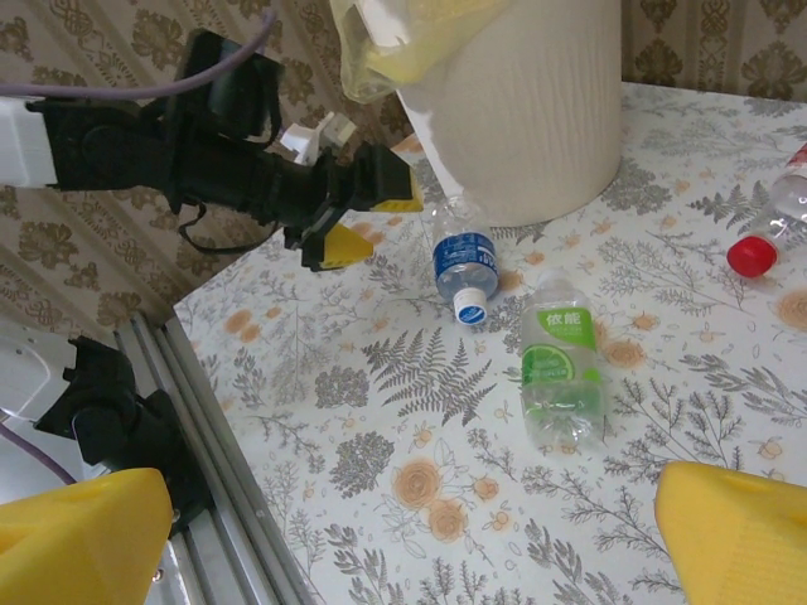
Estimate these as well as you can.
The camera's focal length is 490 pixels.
Question: Which side edge, left or right, would the green label @ (570,324) leave the frame through if it took the shortest horizontal path out?
[a] left
[b] right
Answer: b

Question: Tap the red cap @ (752,255) on its right side, camera view. Does the red cap @ (752,255) end up farther or closer, relative to the green label @ (570,324)?
[a] farther
[b] closer
Answer: b

Question: To put a marker next to the blue label @ (463,248) on the side farthest from the red cap @ (752,255), should it go on the left or right of the blue label @ (463,248) in the photo?
[a] left
[b] right
Answer: a

